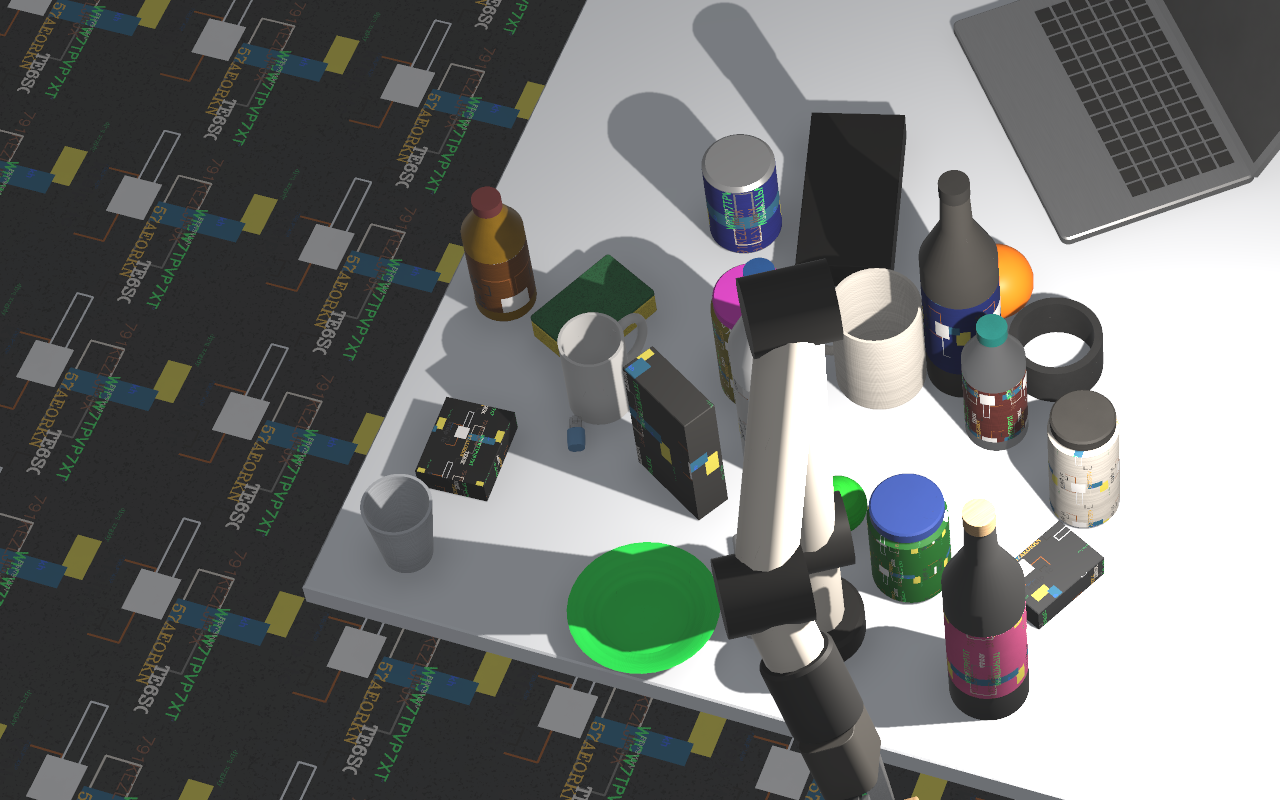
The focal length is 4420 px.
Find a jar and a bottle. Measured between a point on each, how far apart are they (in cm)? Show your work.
Jar: pixel (1083, 458), depth ~ 416.0 cm
Bottle: pixel (985, 620), depth ~ 400.7 cm
Difference across the image ~ 17.8 cm
Depth difference = 416.0 - 400.7 = 15.3 cm
Total distance = sqrt(difference across the image**2 + depth difference**2) = sqrt(17.8**2 + 15.3**2) = 23.5 cm
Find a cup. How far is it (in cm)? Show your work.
Pixel: (400, 521)
Edge pixels: (395, 474), (397, 571)
Size in the image = sqrt((397 - 395)**2 + (571 - 474)**2) = 97 px
Actual size ~ 9.5 cm
Distance = focal length * actual size / size in the image = 4420 * 9.5 / 97 = 432.9 cm
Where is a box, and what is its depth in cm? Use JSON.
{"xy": [675, 433], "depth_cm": 421.0}
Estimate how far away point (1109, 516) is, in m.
4.26
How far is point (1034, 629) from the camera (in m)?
4.21
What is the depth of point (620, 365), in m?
4.33
